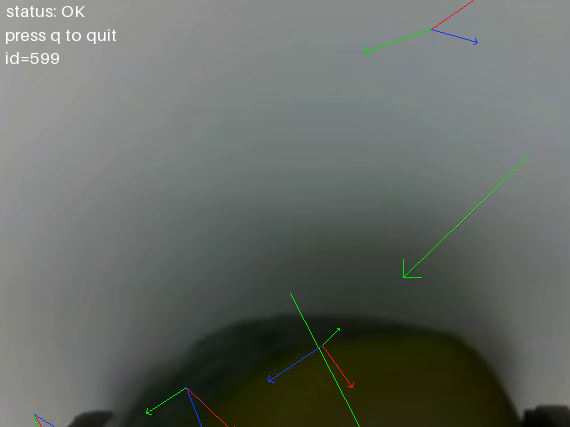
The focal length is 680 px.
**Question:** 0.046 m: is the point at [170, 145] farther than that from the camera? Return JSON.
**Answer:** {"result": true}

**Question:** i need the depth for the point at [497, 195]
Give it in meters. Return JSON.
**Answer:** {"result_m": 0.097}

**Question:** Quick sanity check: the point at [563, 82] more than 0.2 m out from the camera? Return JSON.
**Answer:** {"result": false}

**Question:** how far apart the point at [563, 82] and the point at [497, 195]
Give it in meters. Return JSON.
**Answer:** {"result_m": 0.018}

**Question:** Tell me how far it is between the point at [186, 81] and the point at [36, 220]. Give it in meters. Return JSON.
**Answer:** {"result_m": 0.028}

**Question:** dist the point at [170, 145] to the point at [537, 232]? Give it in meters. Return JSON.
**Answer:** {"result_m": 0.054}

